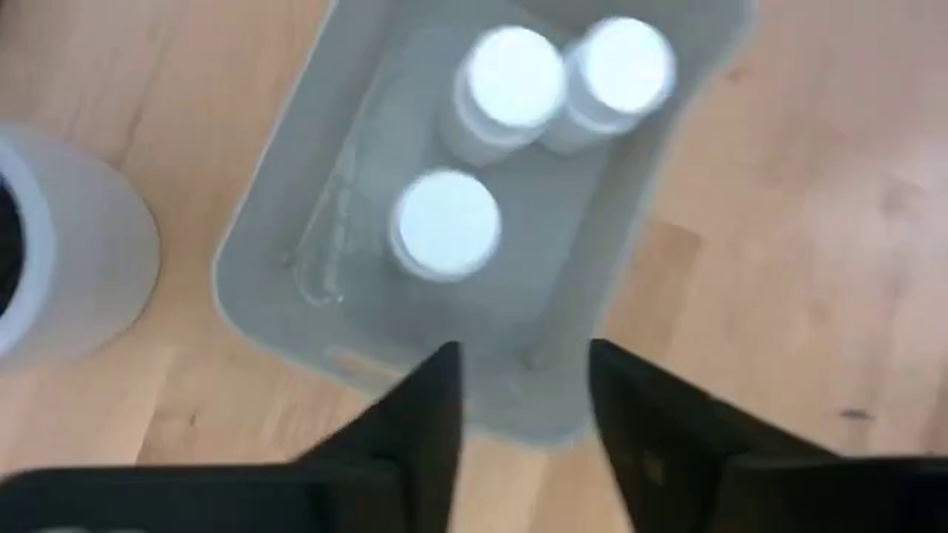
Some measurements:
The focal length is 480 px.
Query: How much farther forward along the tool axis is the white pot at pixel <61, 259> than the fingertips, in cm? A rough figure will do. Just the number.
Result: 4
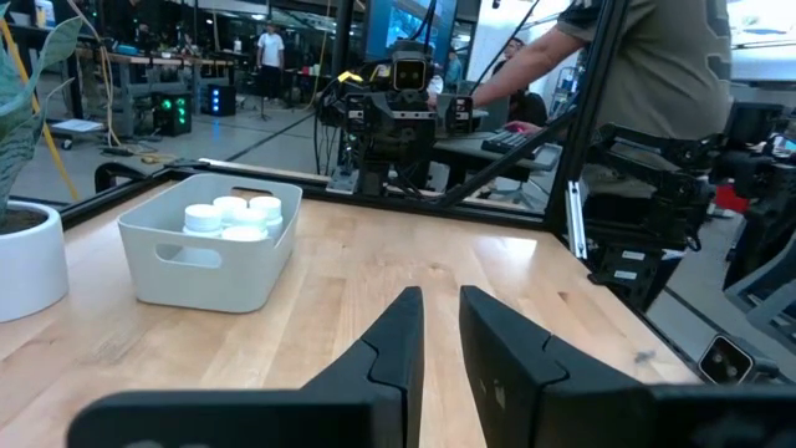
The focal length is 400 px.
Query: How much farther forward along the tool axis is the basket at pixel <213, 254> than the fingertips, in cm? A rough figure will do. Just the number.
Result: 23
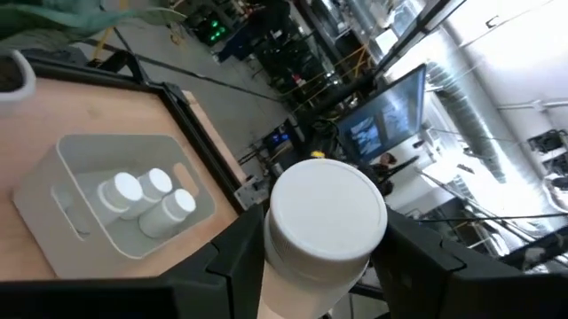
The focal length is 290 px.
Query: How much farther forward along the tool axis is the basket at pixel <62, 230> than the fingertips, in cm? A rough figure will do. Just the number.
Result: 12
